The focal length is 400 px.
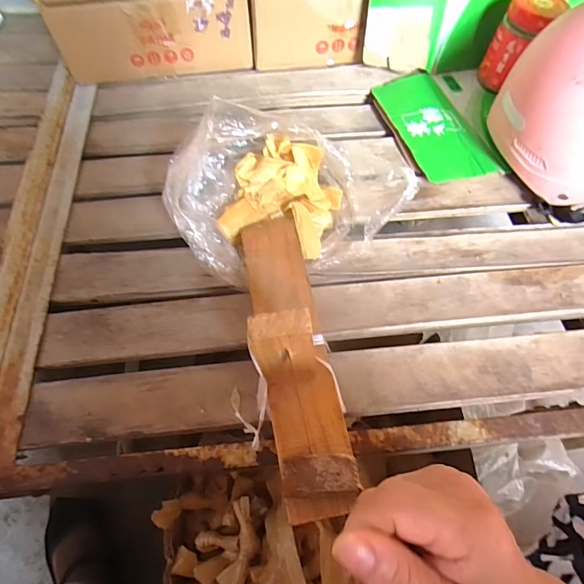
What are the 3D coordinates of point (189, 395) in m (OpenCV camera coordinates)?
(-0.093, 0.094, 0.360)

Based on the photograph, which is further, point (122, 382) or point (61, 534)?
point (61, 534)

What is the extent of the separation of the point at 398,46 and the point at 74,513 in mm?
853

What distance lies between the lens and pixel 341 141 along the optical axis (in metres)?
0.52

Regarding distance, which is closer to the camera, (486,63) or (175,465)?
(175,465)

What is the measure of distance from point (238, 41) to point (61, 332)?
464 millimetres

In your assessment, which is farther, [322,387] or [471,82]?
[471,82]

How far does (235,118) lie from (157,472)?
1.144 ft

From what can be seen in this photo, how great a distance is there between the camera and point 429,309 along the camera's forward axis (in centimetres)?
40.0

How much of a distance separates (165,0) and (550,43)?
1.516ft

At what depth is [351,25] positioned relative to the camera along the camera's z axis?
560mm

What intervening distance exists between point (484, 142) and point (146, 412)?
513 mm

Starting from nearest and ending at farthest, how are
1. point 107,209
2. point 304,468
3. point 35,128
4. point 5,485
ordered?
point 304,468 < point 5,485 < point 107,209 < point 35,128

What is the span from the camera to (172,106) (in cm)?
57.2

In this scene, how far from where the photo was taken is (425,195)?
483mm

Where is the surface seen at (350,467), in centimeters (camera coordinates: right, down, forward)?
(4.4, 13.3, 29.9)

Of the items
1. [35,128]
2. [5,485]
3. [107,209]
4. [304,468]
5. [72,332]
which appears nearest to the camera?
[304,468]

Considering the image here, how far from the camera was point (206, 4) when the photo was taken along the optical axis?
1.723 feet

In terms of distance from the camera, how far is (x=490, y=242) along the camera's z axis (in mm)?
444

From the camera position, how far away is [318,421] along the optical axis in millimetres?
326

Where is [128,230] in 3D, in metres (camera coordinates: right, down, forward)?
(-0.192, -0.073, 0.465)

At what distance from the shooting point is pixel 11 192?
0.49 m

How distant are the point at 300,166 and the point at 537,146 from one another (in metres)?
0.26
